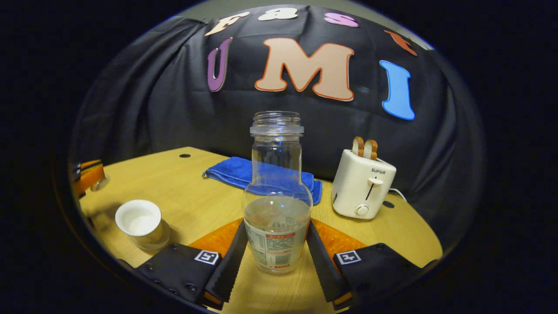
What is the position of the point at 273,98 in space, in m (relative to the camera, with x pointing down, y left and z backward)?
(-0.270, 0.022, -0.483)

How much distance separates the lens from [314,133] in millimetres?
486

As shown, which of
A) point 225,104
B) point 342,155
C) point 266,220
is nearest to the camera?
point 266,220

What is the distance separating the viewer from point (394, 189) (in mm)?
443

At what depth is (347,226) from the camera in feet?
0.860

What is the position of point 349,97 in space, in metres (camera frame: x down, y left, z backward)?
(-0.256, -0.249, -0.405)

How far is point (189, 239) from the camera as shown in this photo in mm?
160

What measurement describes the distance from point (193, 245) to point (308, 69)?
593mm

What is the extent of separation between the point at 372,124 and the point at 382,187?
0.296 metres

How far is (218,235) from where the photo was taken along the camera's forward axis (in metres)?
0.094

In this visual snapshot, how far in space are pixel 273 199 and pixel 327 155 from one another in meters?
0.446

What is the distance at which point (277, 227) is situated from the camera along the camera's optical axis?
0.287ft

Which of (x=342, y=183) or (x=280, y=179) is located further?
(x=342, y=183)

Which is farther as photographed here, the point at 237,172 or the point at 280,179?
the point at 237,172

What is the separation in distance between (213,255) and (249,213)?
4.7 cm

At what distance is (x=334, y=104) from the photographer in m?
0.431

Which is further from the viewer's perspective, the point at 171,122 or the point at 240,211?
the point at 171,122

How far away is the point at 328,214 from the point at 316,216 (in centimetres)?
3.8

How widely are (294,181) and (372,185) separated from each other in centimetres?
25.1

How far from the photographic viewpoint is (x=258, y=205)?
0.312 feet

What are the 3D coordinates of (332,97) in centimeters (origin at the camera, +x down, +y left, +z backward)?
(-25.7, -18.8, -42.3)

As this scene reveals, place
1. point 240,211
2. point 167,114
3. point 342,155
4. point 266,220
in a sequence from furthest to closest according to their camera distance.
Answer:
point 167,114 → point 342,155 → point 240,211 → point 266,220

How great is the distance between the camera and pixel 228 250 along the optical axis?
2.99 inches
